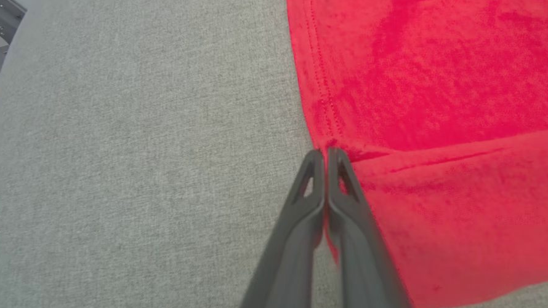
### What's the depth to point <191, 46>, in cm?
Estimated at 21.4 cm.

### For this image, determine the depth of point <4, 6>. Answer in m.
Around 0.673 m.

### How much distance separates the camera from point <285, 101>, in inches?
7.0 in.

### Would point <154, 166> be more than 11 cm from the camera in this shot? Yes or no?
Yes

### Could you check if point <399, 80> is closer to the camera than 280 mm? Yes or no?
Yes

